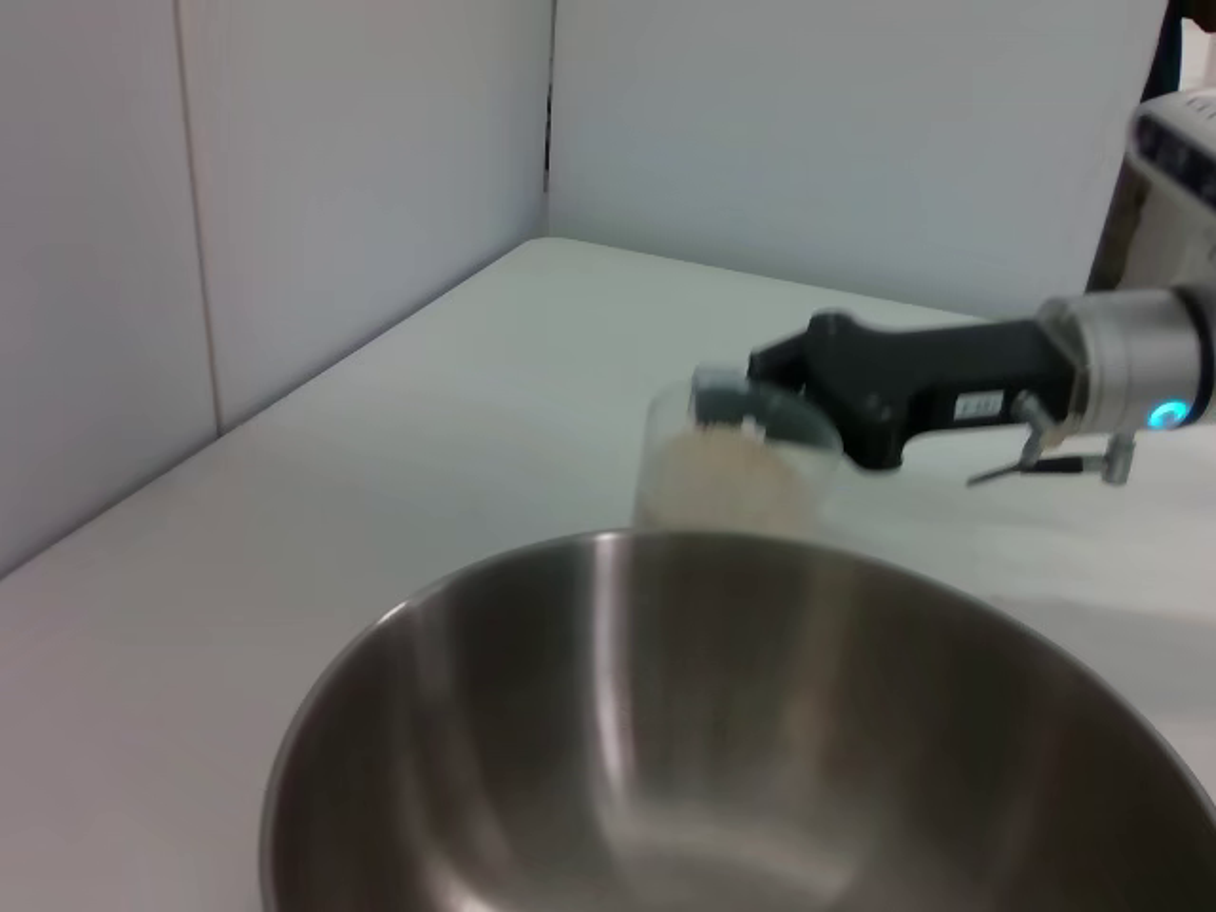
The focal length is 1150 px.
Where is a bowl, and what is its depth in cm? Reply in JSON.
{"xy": [759, 760], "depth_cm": 36.8}
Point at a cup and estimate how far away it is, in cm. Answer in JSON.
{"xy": [732, 477], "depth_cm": 42.4}
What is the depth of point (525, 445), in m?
0.591
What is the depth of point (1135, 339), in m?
0.433
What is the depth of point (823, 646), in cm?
36.1
